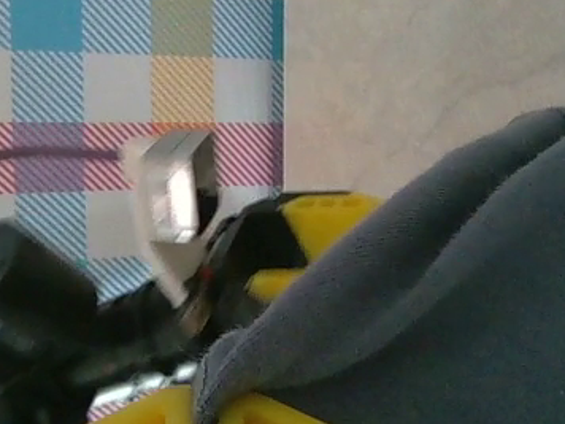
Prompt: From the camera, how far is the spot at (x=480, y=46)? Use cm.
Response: approximately 50.3 cm

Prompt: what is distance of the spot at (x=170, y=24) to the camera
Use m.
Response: approximately 0.792 m

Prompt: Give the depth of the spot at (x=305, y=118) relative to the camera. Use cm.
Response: approximately 75.7 cm

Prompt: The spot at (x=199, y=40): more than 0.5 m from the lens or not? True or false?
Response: true

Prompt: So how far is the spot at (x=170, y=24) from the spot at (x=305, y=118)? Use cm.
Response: approximately 21.9 cm

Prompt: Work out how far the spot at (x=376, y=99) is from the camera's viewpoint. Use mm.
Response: approximately 629 mm

